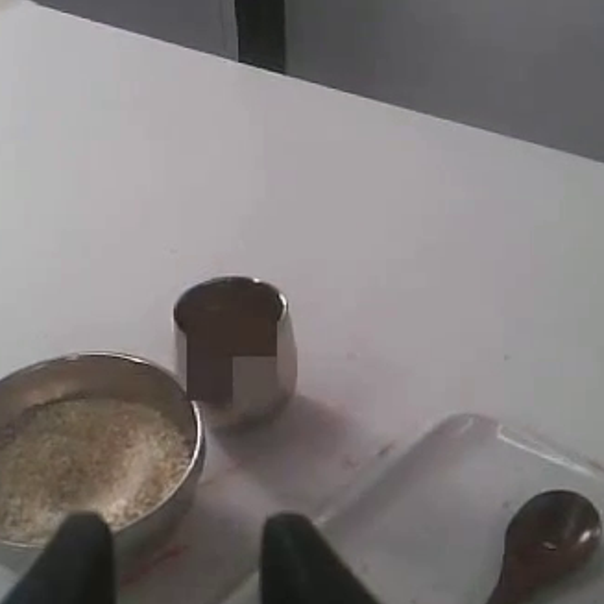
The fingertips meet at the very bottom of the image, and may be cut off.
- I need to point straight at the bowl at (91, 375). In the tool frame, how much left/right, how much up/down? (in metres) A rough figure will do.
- 0.05 metres to the left; 0.14 metres down.
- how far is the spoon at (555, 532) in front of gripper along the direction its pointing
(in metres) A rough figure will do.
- ~0.30 metres.
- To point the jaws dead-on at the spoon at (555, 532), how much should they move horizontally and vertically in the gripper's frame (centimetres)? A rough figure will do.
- 20 centimetres to the right; 18 centimetres down.
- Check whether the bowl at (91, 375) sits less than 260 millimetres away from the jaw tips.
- No.
